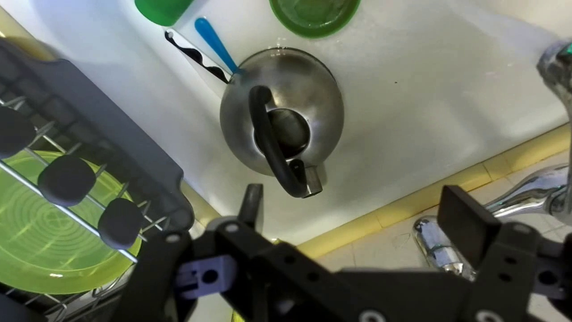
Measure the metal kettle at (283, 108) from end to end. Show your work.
True size ≈ 19.3 cm
Edge pixels: (262, 173), (303, 52)
Size in pixels = √((303 - 262)² + (173 - 52)²) = 128 px
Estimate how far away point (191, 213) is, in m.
0.430
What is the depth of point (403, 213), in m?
0.467
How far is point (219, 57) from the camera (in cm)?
51.6
